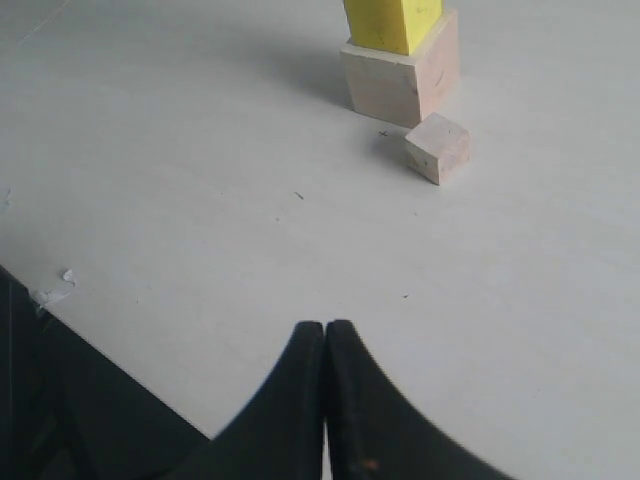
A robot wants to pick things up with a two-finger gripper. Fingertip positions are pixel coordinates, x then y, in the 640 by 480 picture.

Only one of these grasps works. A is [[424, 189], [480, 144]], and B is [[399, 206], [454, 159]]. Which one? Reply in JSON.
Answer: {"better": "A", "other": "finger_hits_object"}

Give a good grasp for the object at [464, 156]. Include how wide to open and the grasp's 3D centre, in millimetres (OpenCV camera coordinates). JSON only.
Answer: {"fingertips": [[404, 184], [470, 130]], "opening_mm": 82, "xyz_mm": [109, -58, 450]}

